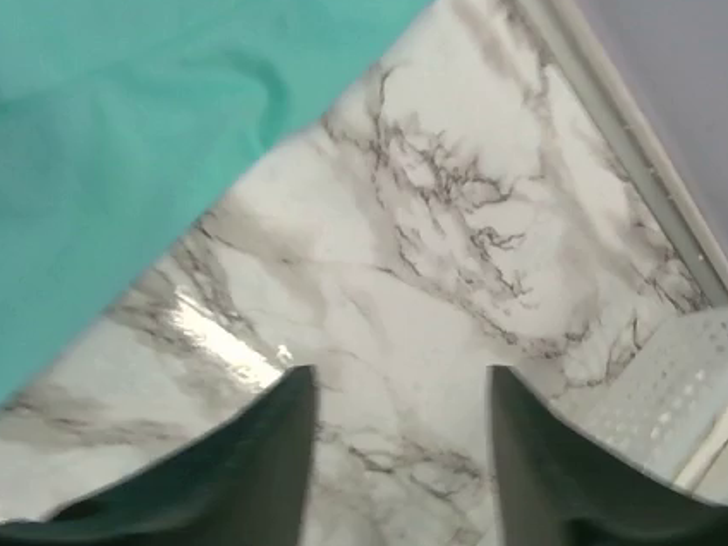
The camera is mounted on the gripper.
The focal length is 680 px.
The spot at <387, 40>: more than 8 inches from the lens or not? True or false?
true
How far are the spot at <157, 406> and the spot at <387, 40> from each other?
19.8 centimetres
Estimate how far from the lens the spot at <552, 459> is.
Maybe 9.0 centimetres.
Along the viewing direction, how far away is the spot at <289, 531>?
About 12.1 centimetres from the camera.
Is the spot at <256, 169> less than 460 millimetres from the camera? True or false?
true
